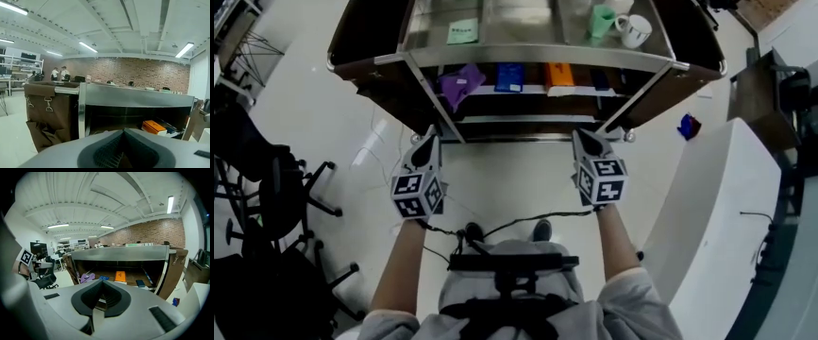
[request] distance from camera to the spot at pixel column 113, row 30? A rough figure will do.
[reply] Approximately 9 ft
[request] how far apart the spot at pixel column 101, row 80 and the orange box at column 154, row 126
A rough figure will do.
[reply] Approximately 13 ft
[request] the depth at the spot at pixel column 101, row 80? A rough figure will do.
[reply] Approximately 14 ft
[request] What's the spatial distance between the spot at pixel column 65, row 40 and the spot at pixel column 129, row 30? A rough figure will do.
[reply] Approximately 10 ft
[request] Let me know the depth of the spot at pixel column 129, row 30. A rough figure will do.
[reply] Approximately 8 ft
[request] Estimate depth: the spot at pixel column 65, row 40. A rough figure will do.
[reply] Approximately 12 ft
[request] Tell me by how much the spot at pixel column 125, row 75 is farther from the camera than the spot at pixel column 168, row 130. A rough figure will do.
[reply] Approximately 11 ft
